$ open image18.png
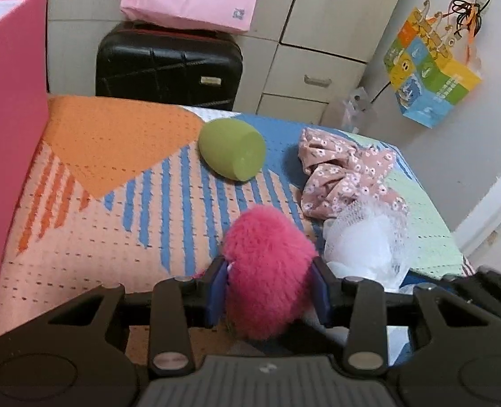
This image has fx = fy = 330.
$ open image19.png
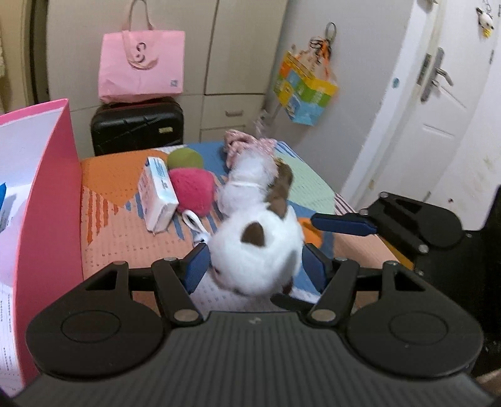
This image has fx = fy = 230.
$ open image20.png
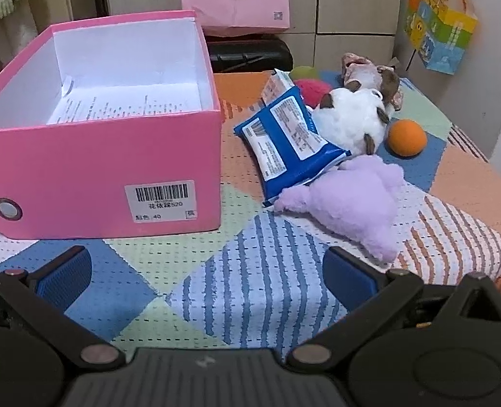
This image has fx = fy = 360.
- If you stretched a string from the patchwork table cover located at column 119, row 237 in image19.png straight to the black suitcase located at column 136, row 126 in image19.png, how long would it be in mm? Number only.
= 628
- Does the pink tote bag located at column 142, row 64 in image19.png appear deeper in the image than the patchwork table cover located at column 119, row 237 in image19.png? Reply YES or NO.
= YES.
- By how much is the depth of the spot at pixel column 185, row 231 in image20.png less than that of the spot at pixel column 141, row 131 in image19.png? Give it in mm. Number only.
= 439
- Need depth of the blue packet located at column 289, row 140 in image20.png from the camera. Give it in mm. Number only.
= 339
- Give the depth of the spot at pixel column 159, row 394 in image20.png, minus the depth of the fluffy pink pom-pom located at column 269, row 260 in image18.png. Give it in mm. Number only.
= -95
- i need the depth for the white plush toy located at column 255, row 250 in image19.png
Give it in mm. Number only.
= 165
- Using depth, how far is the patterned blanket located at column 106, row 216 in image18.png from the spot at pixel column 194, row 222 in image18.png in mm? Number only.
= 55
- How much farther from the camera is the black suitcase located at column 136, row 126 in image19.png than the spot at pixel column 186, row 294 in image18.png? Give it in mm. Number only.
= 600
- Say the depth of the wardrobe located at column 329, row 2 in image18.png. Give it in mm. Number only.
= 841
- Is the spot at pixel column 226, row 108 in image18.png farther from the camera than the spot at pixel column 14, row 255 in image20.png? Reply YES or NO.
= YES.
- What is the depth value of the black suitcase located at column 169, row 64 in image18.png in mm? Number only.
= 683
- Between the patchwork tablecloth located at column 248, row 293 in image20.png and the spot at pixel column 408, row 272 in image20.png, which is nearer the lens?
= spot at pixel column 408, row 272 in image20.png
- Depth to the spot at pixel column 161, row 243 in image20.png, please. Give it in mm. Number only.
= 282
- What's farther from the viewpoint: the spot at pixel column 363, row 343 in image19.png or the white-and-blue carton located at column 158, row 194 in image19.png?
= white-and-blue carton located at column 158, row 194 in image19.png
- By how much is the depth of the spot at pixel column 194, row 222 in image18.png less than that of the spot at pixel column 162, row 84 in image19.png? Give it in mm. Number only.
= 518
